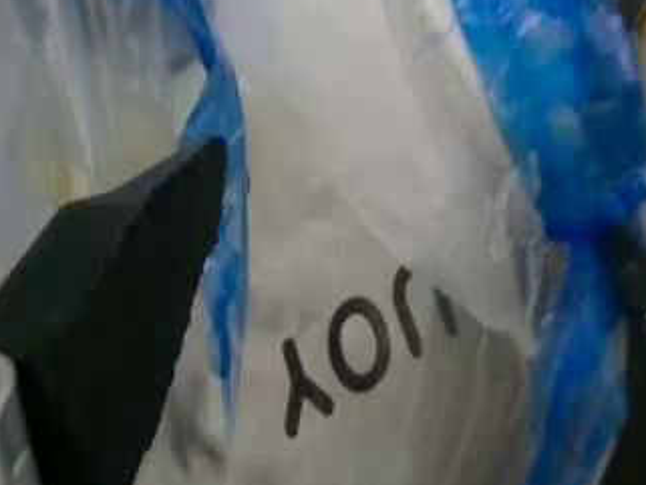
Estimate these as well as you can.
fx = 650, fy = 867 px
- depth to the point at column 490, row 39: 21 cm
- depth to the point at column 572, row 256: 24 cm
- estimated 3D distance, the point at column 498, row 109 to the point at column 634, row 250: 6 cm
- camera-to-point at column 634, row 250 distance: 23 cm
- depth to the point at column 506, row 29: 21 cm
- the point at column 604, row 347 observed depth: 23 cm
- the point at column 498, row 109 depth from viewpoint: 22 cm
- the point at column 584, row 417 depth value: 22 cm
